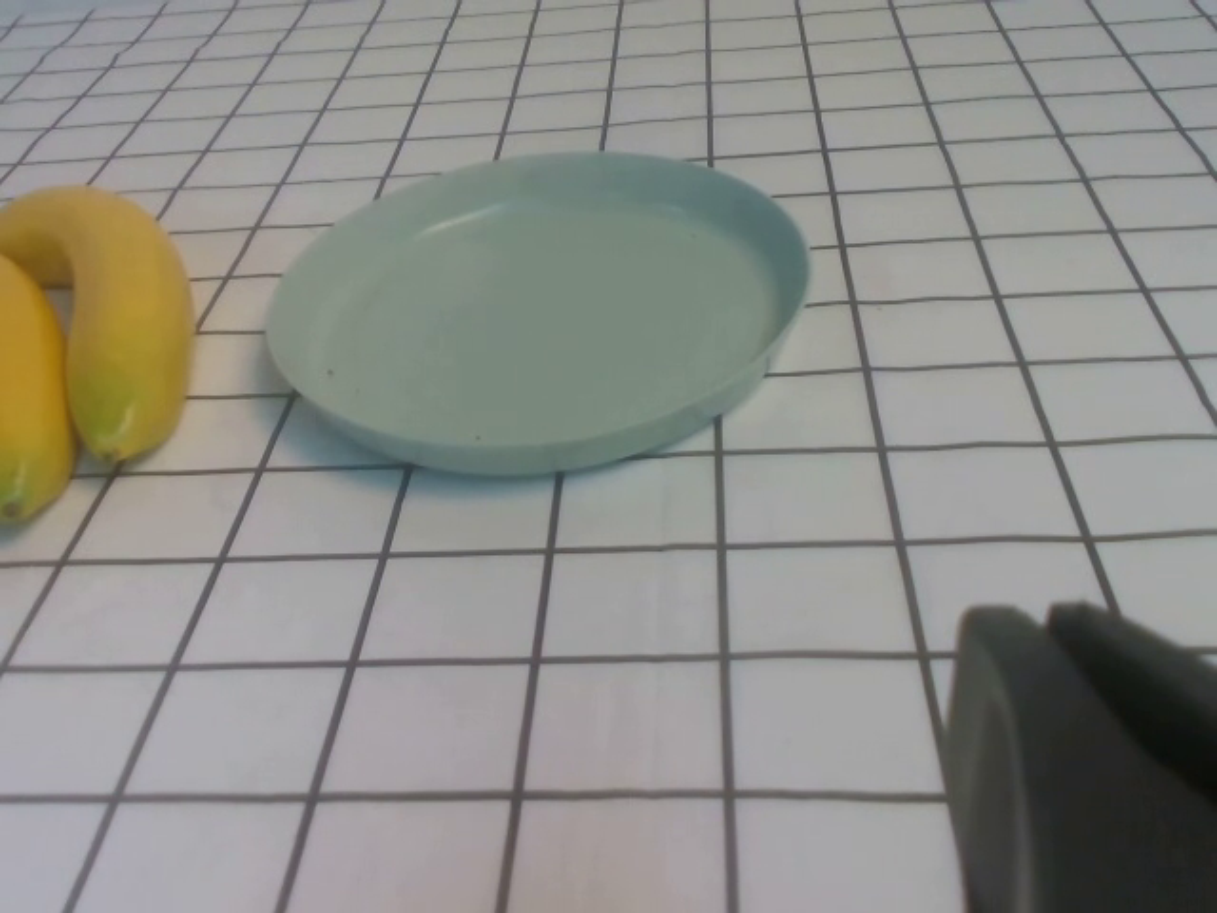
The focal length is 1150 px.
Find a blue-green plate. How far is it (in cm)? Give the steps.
Location: (542, 314)
Edge pixels: (266, 338), (804, 293)
Size in pixels = sqrt((804 - 266)**2 + (338 - 293)**2) = 540 px
Real size ~ 18.4 cm
Distance from the camera = focal length * real size / size in pixels = 1150 * 18.4 / 540 = 39.2 cm
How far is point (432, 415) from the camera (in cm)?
37.5
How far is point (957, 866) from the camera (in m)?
0.25
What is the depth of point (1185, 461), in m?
0.34
